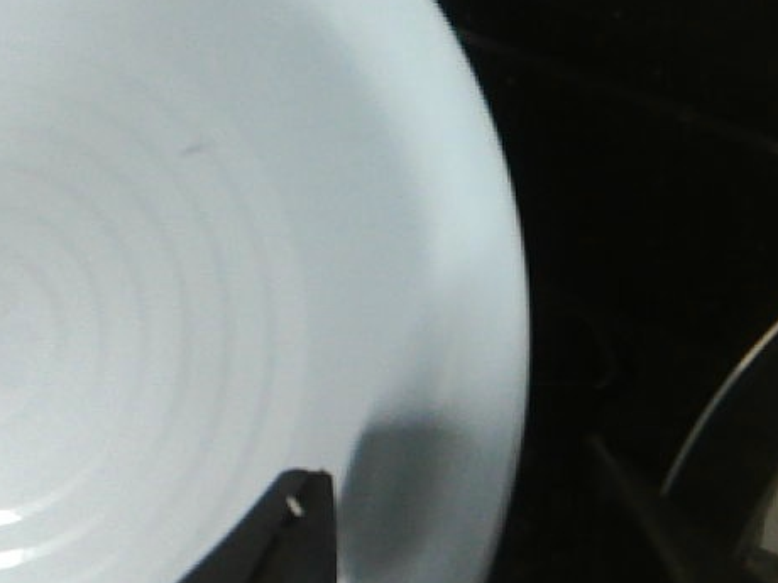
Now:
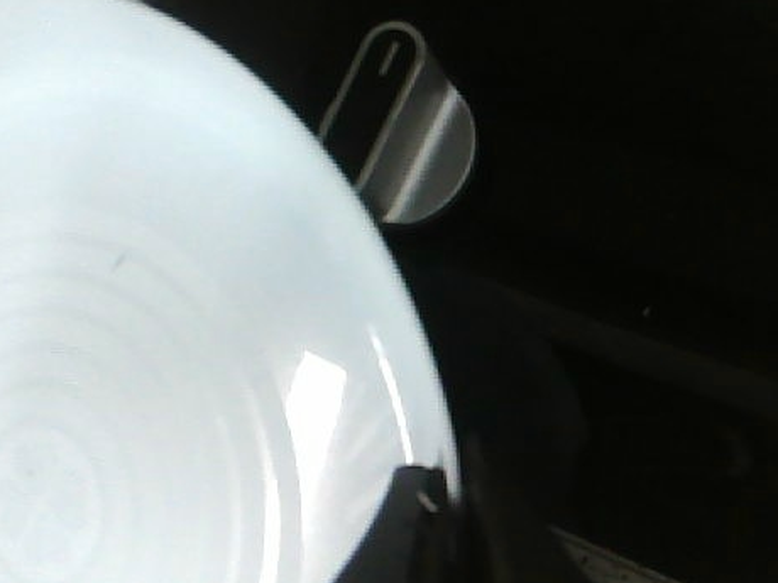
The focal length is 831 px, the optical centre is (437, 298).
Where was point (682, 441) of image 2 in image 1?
out of view
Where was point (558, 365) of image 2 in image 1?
out of view
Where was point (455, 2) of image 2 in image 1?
out of view
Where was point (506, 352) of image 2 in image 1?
out of view
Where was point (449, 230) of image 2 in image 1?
out of view
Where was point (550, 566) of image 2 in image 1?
on the gripper
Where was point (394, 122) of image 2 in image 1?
out of view
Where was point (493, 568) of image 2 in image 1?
on the gripper
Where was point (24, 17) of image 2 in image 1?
out of view
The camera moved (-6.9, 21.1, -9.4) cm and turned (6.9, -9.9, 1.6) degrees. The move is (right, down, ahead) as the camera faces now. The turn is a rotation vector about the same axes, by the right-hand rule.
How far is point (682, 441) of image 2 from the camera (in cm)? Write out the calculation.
In image 1: out of view, so can't triangulate
Estimated depth ~ 19.5 cm
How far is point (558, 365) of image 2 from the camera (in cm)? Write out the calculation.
In image 1: out of view, so can't triangulate
Estimated depth ~ 20.7 cm
